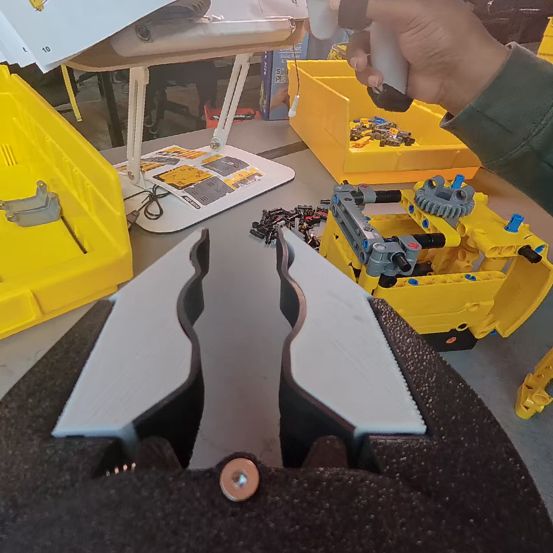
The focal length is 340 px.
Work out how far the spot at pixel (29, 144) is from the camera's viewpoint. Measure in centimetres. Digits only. 32.8
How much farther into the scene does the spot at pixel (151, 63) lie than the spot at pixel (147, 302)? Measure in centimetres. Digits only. 17.3
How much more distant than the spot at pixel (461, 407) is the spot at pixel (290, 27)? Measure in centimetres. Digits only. 27.4
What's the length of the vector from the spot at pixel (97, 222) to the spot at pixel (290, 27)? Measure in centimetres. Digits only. 28.6
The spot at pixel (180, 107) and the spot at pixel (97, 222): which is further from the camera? spot at pixel (180, 107)
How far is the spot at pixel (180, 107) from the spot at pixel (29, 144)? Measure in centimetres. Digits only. 266.3
